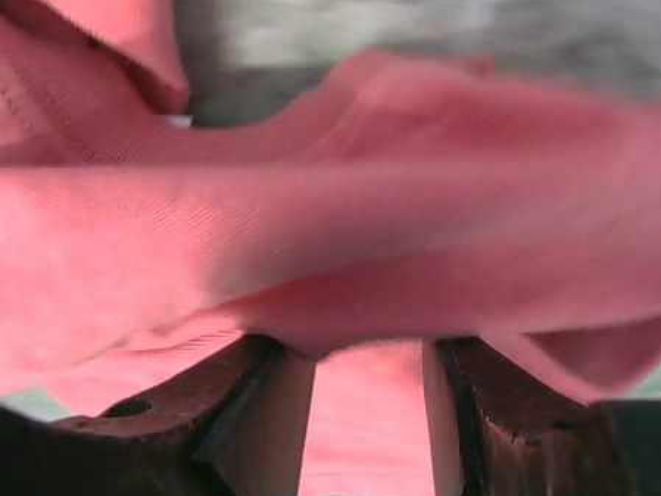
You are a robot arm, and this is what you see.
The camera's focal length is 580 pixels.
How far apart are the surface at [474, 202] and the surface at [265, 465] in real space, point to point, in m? 0.057
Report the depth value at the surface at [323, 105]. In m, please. 0.116
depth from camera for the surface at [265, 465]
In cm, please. 9.6
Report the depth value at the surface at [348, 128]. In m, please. 0.113
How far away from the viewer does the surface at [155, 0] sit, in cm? 12.1
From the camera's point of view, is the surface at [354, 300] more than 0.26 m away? no
